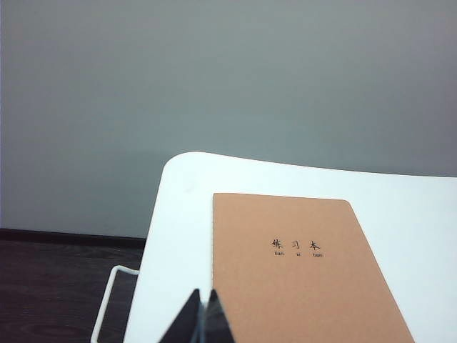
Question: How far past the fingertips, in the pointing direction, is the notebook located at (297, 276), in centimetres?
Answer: 17.2 cm from the fingertips.

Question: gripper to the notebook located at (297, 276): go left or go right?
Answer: The notebook located at (297, 276)? right.

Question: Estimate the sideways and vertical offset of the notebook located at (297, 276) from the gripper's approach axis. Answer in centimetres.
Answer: You'd move 7.1 cm right and 17.3 cm down.

